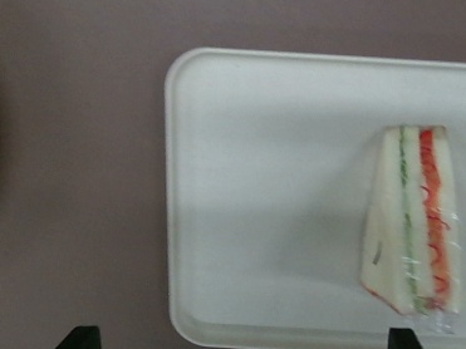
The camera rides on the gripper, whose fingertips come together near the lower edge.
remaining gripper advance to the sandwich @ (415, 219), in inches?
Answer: 7.1 in.
